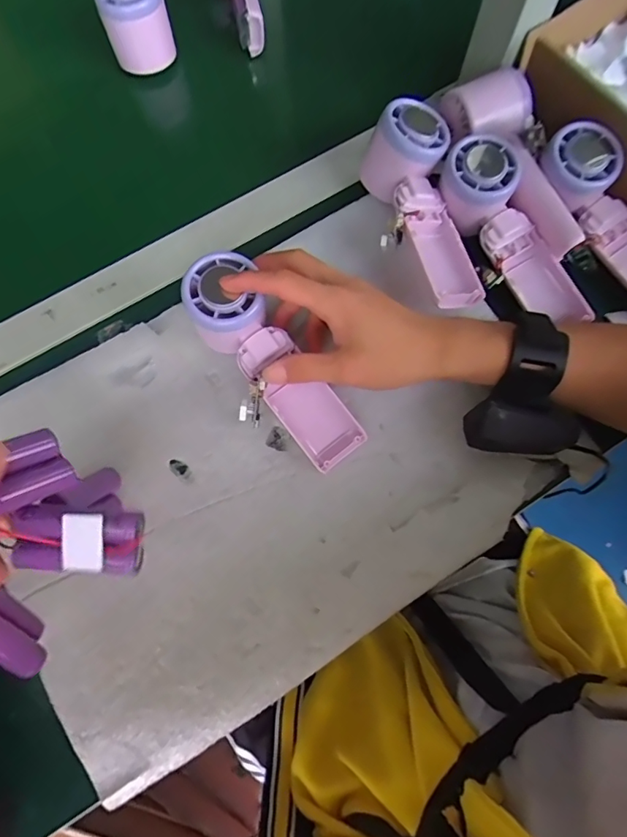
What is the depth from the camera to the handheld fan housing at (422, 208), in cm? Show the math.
Edges: (399, 97), (445, 310)
Real size across the view ≈ 16.8 cm
Apparent size = √((445 − 399)² + (310 − 97)²) = 218 px
Focal length ≈ 480 px
Distance from the camera = focal length × real size / apparent size = 480 × 16.8 / 218 = 37.0 cm
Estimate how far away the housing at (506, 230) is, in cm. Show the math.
Edges: (465, 136), (591, 321)
Real size across the view ≈ 17.8 cm
Apparent size = √((591 − 465)² + (321 − 136)²) = 224 px
Distance from the camera = focal length × real size / apparent size = 480 × 17.8 / 224 = 38.1 cm
